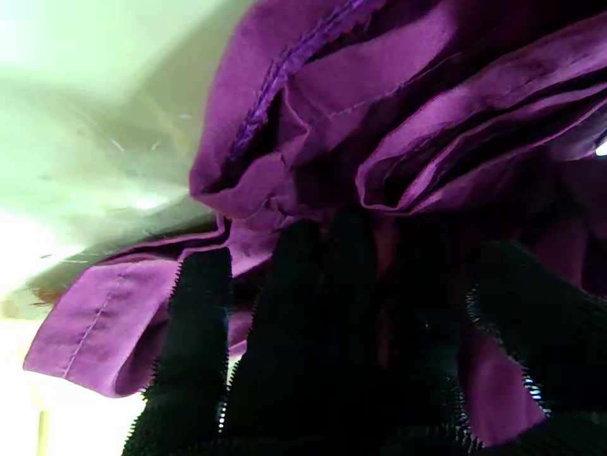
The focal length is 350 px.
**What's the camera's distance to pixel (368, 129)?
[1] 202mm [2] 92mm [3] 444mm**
2

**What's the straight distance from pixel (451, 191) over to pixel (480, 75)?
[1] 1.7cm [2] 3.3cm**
2

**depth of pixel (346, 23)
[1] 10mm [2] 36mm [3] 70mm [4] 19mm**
3

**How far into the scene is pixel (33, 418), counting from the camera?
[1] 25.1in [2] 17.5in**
2

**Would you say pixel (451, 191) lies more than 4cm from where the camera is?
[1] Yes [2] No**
1

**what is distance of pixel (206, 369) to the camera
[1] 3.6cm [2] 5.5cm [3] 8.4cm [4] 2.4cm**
3

